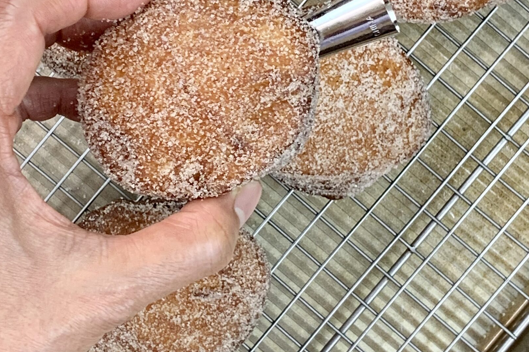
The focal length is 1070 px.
For the golden brown fried dough at (200, 89), the width is 8.6 cm.
From the golden brown fried dough at (200, 89) to the stainless steel nozzle at (355, 18) it is 6.2 cm.
